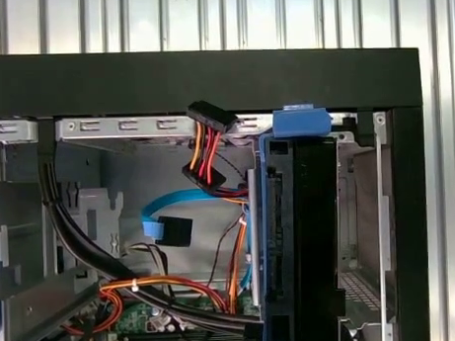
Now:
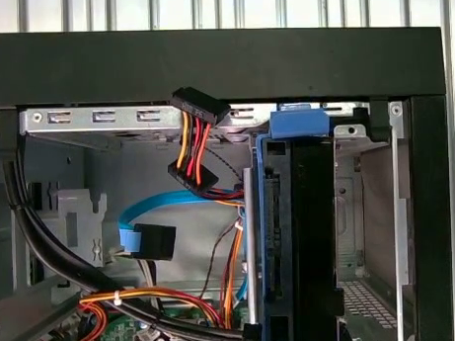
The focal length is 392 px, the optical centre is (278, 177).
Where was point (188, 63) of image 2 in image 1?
[200, 80]
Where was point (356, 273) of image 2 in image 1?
[350, 265]
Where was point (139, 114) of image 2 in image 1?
[159, 123]
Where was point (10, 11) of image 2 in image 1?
[32, 28]
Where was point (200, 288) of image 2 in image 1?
[207, 279]
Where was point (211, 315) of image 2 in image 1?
[218, 302]
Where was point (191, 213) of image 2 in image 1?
[198, 211]
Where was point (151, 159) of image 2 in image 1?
[162, 161]
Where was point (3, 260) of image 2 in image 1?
[36, 250]
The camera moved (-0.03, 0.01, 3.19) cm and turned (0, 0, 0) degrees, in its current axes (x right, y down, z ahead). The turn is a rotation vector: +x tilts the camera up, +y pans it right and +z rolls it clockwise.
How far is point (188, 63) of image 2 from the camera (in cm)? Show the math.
Match in image 1: (200, 80)
Lens distortion: small
Without the rotation = (200, 80) rotated by (0, 0, 0) degrees = (200, 80)
Disparity in y = 80 - 63 = 17 px
Pixels from centre = 80 - 177 = -97 px
Depth = (focal length * move down - pixels from centre * move ahead) / disparity = (392 * 0.01 - (-97) * 3.19) / 17 = (3.92 - (-309.43)) / 17 = 313.35 / 17 = 18.4 cm
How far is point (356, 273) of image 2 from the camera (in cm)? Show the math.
Match in image 1: (350, 265)
Lens distortion: small
Without the rotation = (350, 265) rotated by (0, 0, 0) degrees = (350, 265)
Disparity in y = 265 - 273 = -8 px, too small to triangulate
Estimated depth ≈ 36.1 cm
